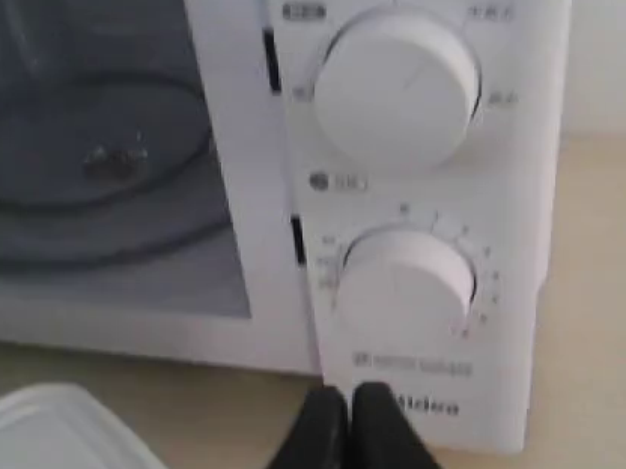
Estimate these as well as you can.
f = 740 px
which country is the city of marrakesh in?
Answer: morocco
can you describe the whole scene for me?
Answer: a white microwave sits on a tan surface, with two round white knobs on its right side and a dark see-through door on the left. a dark gripper pokes in at the bottom, and part of a whitish object shows in the lower left corner. the picture is pretty blurry.
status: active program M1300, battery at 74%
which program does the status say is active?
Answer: the active program is M1300.
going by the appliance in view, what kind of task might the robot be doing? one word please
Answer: microwaving
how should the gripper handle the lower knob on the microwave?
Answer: grip it gently on opposite sides and twist it slowly without pushing the microwave back.
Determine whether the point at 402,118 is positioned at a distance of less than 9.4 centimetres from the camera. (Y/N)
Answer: N
